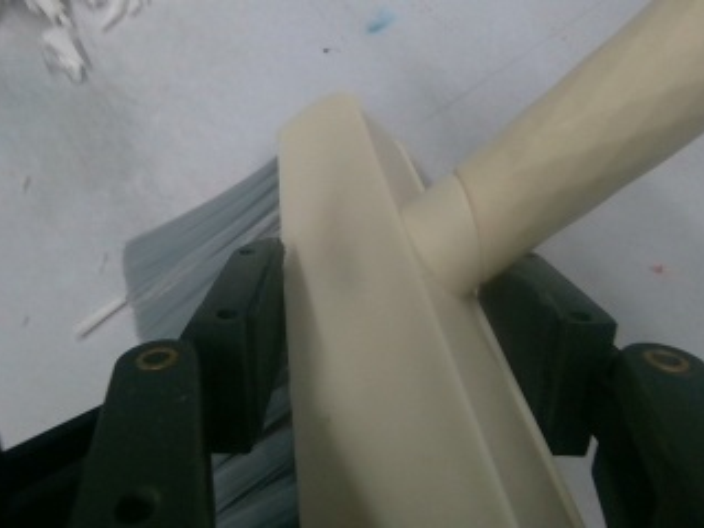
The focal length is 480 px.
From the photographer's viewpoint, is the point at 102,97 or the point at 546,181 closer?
the point at 546,181

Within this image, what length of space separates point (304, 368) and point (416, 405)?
22mm

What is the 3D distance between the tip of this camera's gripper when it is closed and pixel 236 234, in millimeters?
70

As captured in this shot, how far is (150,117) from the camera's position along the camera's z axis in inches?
7.13

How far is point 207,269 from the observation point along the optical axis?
0.521 ft

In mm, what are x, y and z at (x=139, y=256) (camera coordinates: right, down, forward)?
(-73, -3, 163)

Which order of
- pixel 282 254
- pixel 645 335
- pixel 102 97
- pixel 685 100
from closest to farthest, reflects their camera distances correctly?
pixel 685 100, pixel 282 254, pixel 645 335, pixel 102 97

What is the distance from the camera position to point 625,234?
14.8cm

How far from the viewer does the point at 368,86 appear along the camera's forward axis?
17.6 cm

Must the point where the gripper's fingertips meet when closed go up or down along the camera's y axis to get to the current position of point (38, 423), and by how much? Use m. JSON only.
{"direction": "down", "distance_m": 0.042}

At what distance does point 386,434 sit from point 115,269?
0.422ft

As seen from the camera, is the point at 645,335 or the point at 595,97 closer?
the point at 595,97

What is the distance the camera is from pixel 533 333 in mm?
85

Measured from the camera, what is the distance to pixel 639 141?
7.8 cm

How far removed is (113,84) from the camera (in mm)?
188

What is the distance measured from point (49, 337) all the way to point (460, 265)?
5.54 inches

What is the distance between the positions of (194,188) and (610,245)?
0.139 m

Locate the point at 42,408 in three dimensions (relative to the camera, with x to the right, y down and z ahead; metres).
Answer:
(-0.099, 0.046, 0.150)

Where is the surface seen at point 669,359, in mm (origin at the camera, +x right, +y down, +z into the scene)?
(47, 14, 71)

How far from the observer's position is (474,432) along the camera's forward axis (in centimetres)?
6.7

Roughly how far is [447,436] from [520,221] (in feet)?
0.137

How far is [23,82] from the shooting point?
0.193 meters

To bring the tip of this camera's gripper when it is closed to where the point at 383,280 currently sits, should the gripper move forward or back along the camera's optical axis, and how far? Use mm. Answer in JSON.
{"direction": "back", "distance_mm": 25}

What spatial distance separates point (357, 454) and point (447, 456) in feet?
0.043

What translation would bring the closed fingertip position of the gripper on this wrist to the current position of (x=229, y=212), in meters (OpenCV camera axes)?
(-0.049, -0.026, 0.052)

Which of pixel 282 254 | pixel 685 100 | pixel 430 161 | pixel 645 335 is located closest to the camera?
pixel 685 100

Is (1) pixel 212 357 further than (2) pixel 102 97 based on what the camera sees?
No
